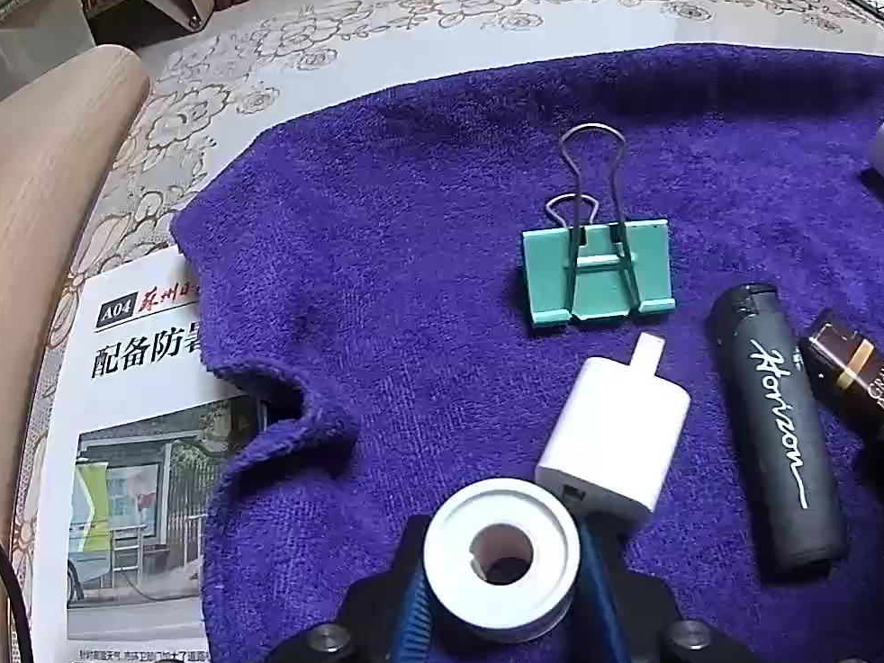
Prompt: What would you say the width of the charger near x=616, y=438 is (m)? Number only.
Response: 0.025

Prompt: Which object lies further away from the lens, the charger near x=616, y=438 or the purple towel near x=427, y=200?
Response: purple towel

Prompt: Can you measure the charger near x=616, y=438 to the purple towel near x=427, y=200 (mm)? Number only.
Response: 108

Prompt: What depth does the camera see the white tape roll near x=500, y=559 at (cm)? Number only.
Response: 10.9

